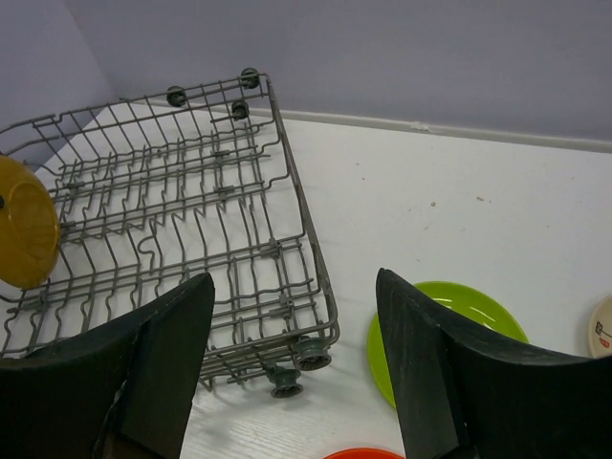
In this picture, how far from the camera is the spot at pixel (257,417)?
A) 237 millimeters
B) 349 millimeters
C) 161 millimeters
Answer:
B
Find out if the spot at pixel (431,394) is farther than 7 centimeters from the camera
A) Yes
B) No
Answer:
A
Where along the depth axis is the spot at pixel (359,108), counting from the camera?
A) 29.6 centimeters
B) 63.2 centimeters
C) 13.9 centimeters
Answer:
B
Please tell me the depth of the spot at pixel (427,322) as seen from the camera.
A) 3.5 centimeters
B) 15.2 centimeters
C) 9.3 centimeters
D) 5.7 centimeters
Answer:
C
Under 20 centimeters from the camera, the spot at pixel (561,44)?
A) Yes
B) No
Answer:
B
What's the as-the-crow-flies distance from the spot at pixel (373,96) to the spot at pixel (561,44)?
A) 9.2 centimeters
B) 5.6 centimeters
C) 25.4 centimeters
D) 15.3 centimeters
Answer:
C
